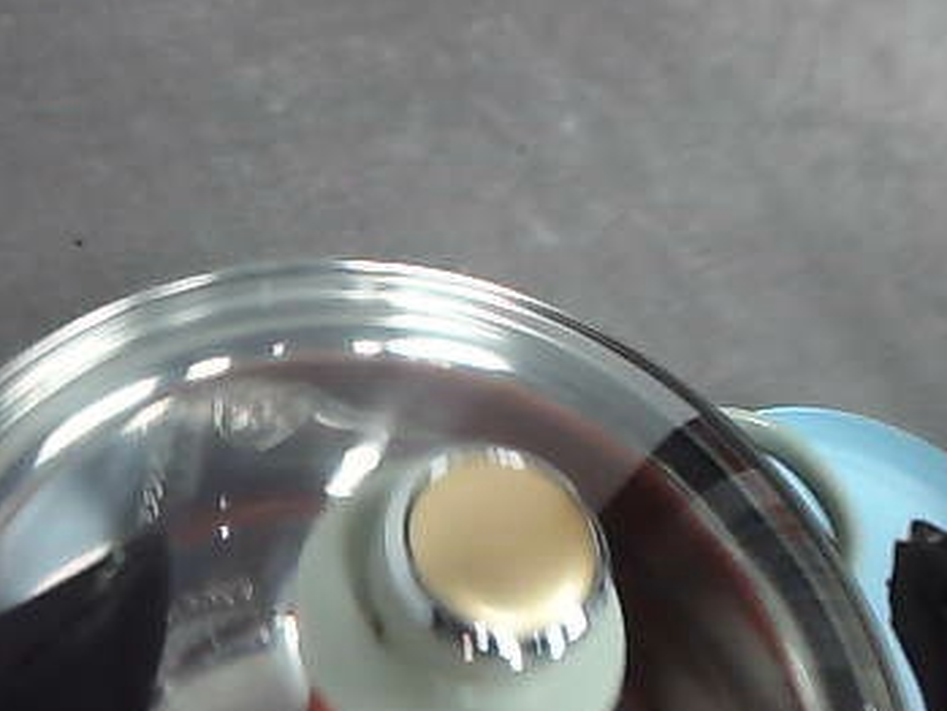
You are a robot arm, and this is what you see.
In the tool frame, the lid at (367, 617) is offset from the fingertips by 3.4cm to the left, 7.4cm down and 10.0cm forward.
